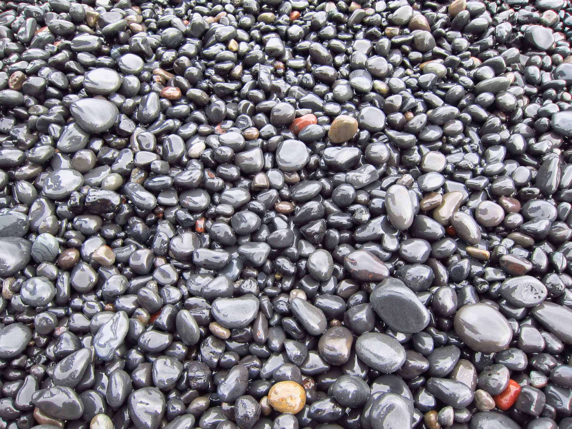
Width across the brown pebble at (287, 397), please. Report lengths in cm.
3.1 cm
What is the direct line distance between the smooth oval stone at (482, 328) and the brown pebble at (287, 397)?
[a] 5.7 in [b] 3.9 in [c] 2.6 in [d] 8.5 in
d
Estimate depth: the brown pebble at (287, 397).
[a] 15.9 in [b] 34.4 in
a
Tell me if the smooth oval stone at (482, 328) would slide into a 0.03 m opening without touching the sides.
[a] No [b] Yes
a
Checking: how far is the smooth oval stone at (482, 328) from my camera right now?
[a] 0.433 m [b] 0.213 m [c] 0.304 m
a
